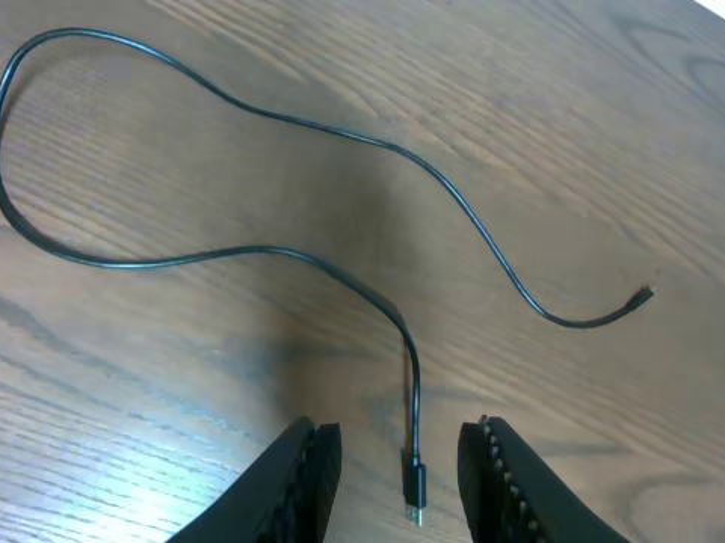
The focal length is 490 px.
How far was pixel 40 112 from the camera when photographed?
33.9 centimetres

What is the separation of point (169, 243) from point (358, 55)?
0.22 metres

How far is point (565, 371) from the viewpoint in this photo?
1.246ft

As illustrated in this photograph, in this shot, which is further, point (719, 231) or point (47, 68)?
point (719, 231)

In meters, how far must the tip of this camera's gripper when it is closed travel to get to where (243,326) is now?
0.25

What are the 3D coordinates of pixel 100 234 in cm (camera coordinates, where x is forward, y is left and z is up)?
(32.7, 16.7, 2.4)

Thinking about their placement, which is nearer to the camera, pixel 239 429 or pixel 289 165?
pixel 239 429

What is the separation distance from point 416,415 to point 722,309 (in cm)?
32.3

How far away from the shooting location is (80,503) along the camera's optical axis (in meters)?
0.29

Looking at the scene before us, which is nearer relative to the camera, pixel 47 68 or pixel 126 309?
pixel 126 309

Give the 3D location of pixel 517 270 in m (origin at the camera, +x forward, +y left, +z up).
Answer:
(0.394, -0.127, 0.001)

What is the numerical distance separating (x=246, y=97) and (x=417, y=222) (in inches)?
6.31

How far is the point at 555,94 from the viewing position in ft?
1.49

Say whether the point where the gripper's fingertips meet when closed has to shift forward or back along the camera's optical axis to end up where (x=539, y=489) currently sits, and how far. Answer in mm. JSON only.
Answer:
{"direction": "back", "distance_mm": 29}

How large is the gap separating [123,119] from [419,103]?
0.740 ft

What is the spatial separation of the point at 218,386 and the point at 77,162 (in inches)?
6.88

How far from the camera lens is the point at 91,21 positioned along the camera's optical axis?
0.36 m

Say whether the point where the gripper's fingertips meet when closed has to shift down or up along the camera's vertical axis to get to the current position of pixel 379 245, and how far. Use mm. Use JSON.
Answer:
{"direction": "up", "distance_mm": 54}

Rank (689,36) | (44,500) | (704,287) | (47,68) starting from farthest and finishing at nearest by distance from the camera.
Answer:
(689,36) > (704,287) > (47,68) > (44,500)

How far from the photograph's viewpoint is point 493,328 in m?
0.38

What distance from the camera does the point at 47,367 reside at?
30.1 centimetres

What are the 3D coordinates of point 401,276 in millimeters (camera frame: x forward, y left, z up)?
(369, -30, -4)

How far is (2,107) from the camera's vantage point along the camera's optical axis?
0.33 metres

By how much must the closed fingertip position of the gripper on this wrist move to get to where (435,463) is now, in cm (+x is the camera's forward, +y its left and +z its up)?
(24.3, -4.5, -10.0)

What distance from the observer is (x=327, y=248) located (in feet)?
1.18

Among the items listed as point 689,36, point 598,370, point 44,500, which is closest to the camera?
point 44,500

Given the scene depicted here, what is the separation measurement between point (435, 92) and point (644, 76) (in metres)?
0.25
